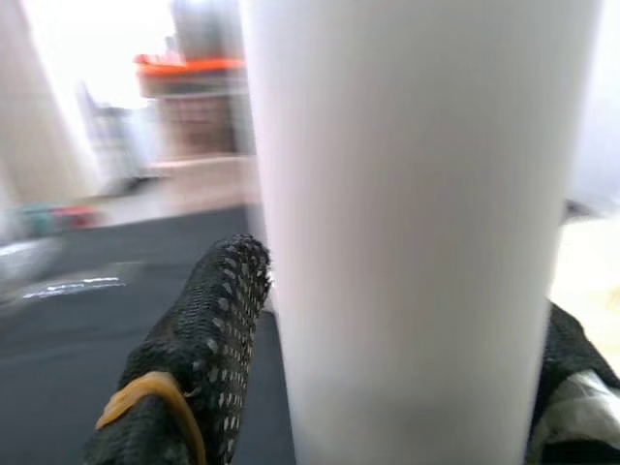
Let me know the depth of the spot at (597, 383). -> about 0.06 meters
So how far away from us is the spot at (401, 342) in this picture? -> about 0.06 meters
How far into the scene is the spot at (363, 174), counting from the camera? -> about 0.05 meters
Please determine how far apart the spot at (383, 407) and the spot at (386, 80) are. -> about 0.05 meters
